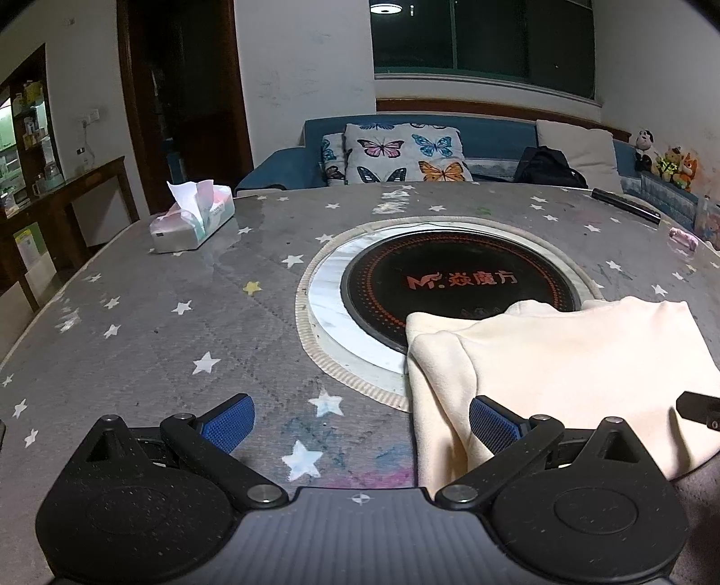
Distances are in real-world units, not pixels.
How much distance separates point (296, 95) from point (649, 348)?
2037 mm

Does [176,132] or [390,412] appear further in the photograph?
[176,132]

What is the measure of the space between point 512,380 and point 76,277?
2.031 feet

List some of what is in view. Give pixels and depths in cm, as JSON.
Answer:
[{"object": "grey star-patterned table", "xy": [180, 342], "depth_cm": 26.3}, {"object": "tissue box", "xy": [194, 221], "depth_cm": 39.2}, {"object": "folded cream garment", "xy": [563, 360], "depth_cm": 19.6}, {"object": "black induction hob", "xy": [459, 288], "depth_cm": 30.7}]

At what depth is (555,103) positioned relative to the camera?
1.967 metres

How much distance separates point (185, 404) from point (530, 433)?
0.712ft

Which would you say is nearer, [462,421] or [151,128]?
[462,421]

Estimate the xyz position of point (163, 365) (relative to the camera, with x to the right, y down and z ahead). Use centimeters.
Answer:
(-16.5, 4.1, 24.1)

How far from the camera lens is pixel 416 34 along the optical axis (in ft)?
6.125

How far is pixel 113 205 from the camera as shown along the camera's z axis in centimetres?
190.0

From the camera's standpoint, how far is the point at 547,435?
0.082m

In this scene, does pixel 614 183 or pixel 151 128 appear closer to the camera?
pixel 614 183

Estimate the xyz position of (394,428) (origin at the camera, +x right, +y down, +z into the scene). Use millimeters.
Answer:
(19, 66, 190)

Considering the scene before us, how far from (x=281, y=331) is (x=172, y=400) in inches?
4.09

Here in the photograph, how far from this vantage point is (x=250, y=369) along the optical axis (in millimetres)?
235

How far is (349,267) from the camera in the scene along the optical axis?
0.349m

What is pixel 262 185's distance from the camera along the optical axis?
1.175 metres

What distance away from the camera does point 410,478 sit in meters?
0.164
